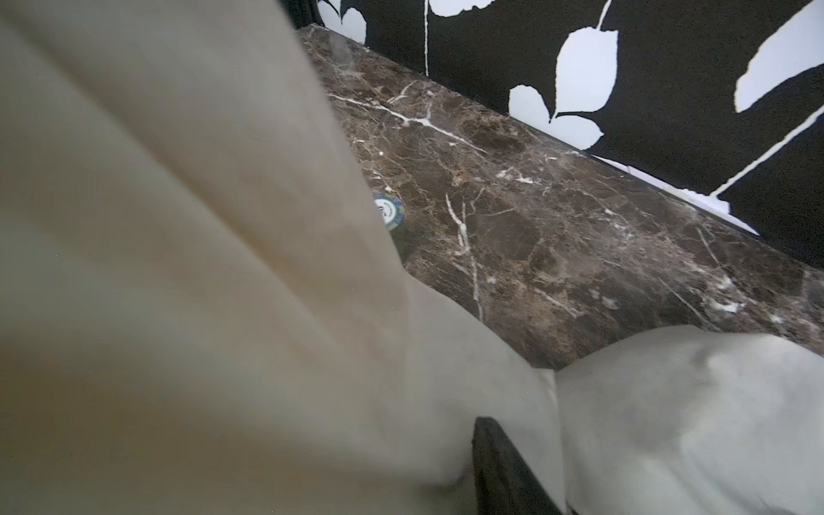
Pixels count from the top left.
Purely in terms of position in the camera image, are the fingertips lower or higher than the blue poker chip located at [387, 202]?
Lower.

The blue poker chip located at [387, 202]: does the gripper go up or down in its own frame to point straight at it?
up

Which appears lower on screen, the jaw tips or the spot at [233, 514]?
The spot at [233, 514].

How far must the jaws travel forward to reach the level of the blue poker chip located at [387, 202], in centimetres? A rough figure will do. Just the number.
18

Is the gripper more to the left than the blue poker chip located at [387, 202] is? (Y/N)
N.

